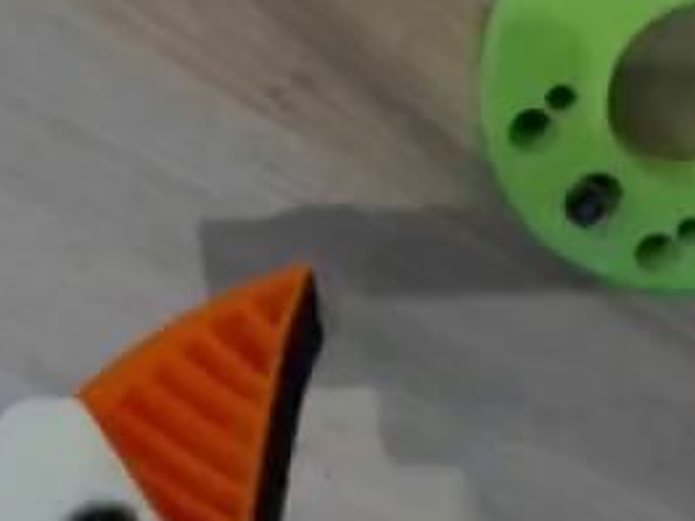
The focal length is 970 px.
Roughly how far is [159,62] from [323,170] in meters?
0.041

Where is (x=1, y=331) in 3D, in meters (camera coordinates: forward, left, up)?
(0.252, 0.081, -0.017)

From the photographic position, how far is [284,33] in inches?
8.44

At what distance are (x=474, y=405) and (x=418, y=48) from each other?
91mm

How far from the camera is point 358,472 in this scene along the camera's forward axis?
0.841ft

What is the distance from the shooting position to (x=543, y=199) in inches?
7.93

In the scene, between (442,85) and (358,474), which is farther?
(358,474)

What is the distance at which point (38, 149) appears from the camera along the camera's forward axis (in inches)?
9.13

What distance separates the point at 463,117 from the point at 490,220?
2.5cm

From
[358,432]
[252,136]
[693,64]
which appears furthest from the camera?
[358,432]

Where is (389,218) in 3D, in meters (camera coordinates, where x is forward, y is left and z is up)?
(0.228, -0.010, 0.010)

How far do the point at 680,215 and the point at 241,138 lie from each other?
0.098m

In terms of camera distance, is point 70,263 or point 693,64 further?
point 70,263

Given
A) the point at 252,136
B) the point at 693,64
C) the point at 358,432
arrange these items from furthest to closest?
the point at 358,432, the point at 252,136, the point at 693,64

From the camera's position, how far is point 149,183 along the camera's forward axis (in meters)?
0.232

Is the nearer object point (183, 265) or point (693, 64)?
point (693, 64)

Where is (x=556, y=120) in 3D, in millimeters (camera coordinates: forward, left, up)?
(195, -43, 29)

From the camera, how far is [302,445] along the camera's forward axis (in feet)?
0.836

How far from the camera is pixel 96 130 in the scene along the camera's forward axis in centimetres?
22.8

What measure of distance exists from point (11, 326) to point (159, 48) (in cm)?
7.9

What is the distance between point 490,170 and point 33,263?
109 mm

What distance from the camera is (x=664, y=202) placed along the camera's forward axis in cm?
19.7

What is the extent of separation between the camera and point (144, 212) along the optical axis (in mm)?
235
